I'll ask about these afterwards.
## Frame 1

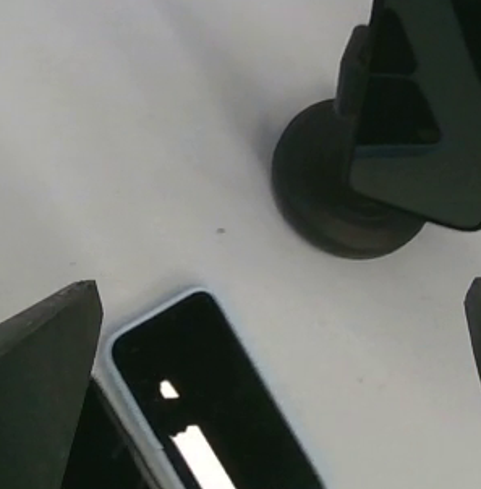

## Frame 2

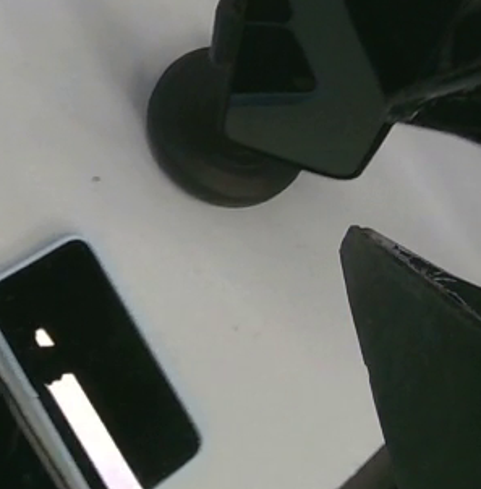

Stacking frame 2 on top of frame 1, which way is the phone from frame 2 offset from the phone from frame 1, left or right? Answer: Left.
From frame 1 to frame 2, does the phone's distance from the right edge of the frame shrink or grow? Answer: Grow.
